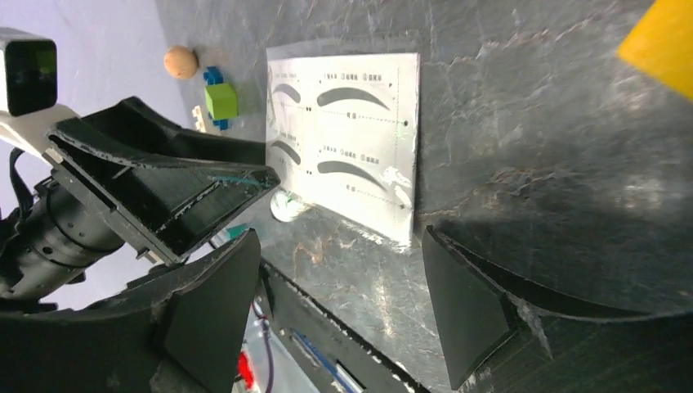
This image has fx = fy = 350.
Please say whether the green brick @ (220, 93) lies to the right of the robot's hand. No
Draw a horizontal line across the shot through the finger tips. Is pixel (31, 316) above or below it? Pixel (31, 316) appears below the finger tips in the shot.
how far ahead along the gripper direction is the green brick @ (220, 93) 21.0 centimetres or so.
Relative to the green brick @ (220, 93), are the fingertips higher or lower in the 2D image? The fingertips are lower in the 2D image.
